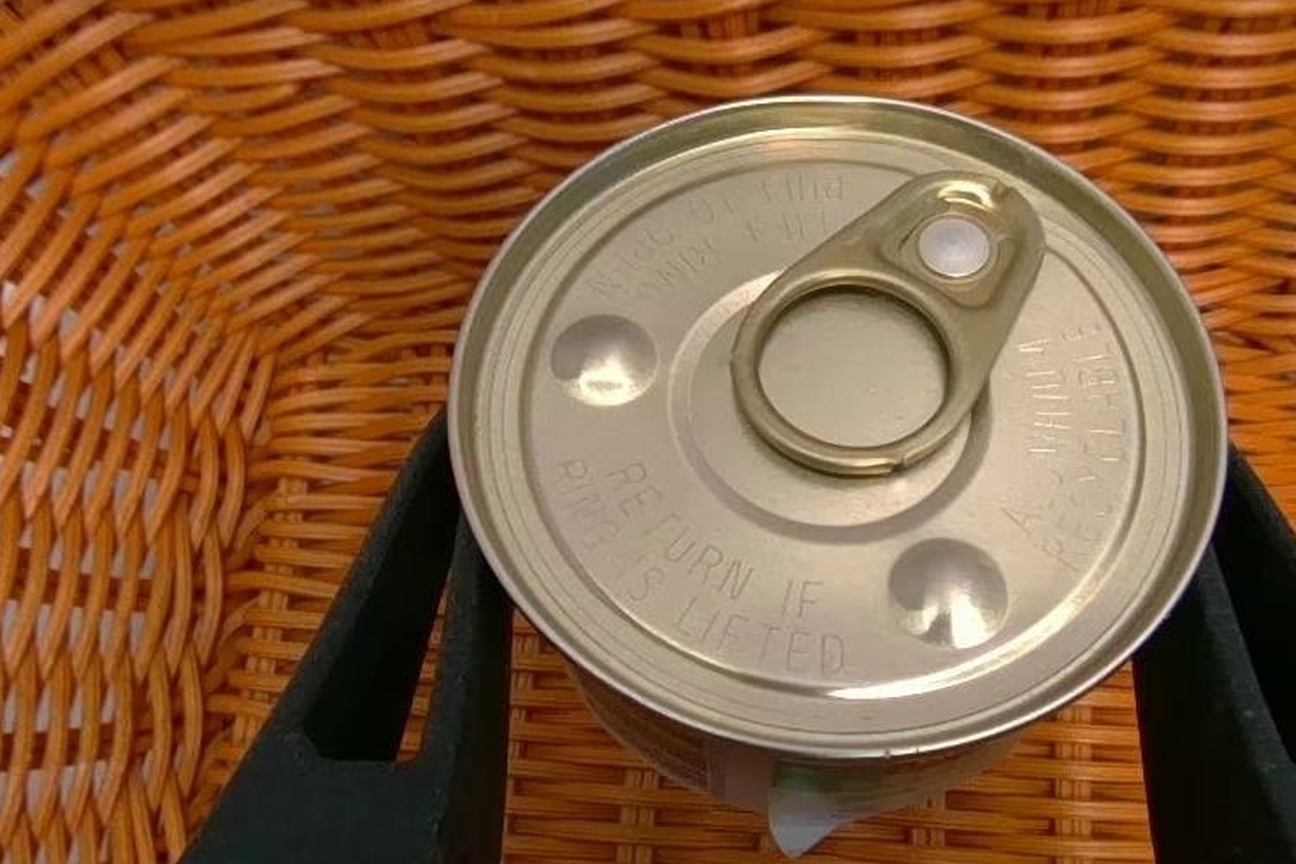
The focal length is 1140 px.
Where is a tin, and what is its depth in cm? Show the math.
Pixel: (842, 415)
Edge pixels: (546, 635), (1132, 219)
Size in the image = √((1132 − 546)² + (635 − 219)²) = 719 px
Real size ≈ 6.5 cm
Distance = focal length × real size ÷ size in the image = 1140 × 6.5 ÷ 719 = 10.3 cm
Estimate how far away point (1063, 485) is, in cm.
9.5
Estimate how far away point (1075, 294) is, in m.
0.103
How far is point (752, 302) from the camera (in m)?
0.099
